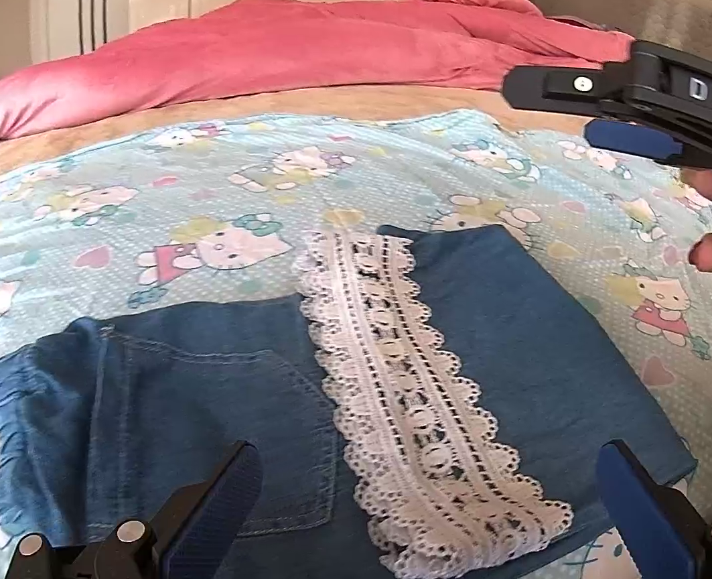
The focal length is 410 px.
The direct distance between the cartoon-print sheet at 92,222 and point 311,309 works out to 10.3 inches.
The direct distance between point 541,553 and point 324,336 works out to 5.9 inches.
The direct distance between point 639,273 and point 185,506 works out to 14.7 inches.
